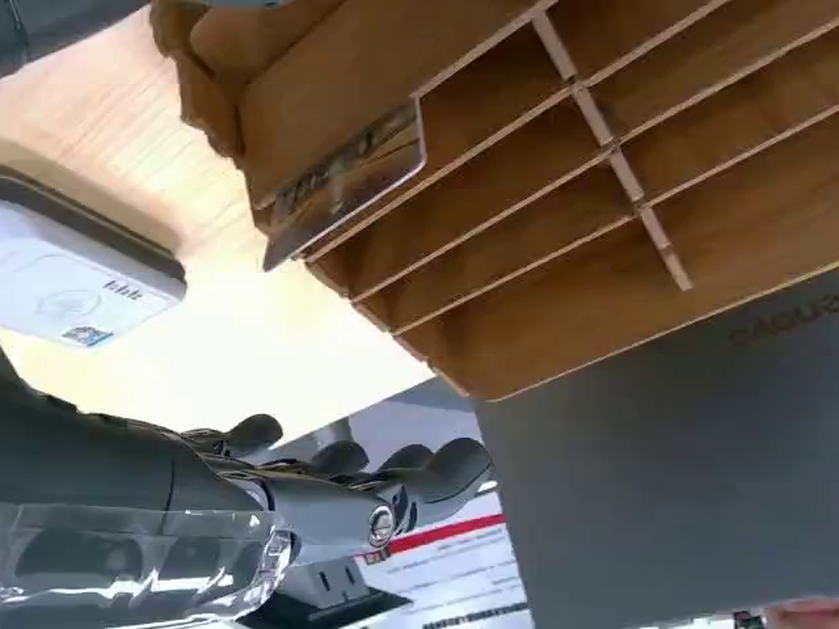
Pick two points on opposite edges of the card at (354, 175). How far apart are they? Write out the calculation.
Physical span ≈ 5.7 cm
Edges: (268, 237), (423, 127)
Span in the image = sqrt((423 - 268)^2 + (237 - 127)^2) = 190 px
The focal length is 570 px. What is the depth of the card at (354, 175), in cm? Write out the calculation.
Depth = focal length * physical span / span in the image = 570 * 5.7 / 190 = 17.1 cm
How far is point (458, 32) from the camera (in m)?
0.16
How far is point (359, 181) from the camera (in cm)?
15.6
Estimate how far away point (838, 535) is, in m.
0.27
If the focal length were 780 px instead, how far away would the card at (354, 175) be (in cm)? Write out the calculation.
Depth = focal length * physical span / span in the image = 780 * 5.7 / 190 = 23.4 cm
